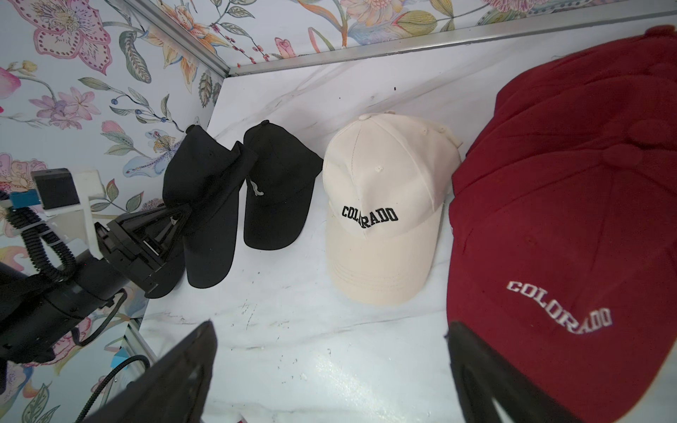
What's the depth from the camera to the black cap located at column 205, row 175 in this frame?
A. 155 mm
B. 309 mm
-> B
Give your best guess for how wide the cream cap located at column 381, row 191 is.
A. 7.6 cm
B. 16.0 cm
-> B
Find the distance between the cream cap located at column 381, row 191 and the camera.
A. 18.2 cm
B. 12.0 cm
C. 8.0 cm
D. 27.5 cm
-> D
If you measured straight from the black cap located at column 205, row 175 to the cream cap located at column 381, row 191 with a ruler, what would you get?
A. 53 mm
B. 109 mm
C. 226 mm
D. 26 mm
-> C
